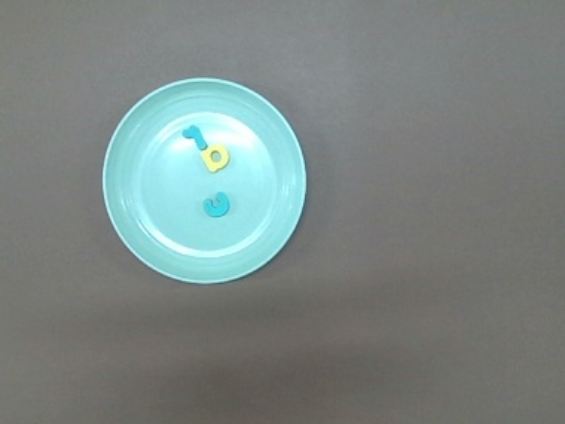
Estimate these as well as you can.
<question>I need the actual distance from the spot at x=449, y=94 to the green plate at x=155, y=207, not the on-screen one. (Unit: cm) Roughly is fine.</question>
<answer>About 31 centimetres apart.</answer>
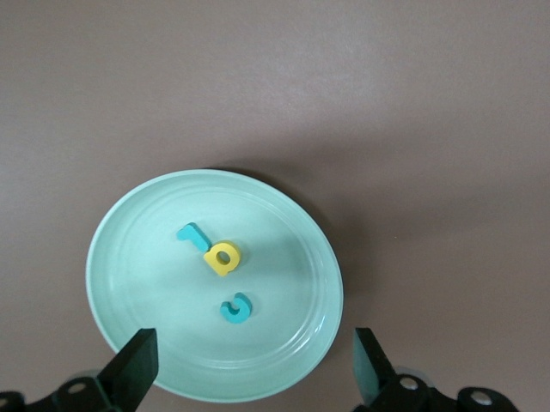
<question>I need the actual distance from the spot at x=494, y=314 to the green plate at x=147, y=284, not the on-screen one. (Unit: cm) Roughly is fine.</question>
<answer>About 28 centimetres apart.</answer>
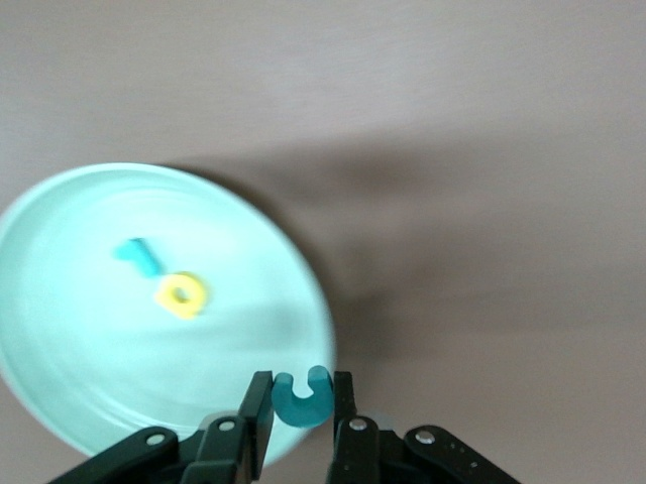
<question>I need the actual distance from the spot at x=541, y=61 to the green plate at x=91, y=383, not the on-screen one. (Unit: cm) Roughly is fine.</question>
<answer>About 31 centimetres apart.</answer>
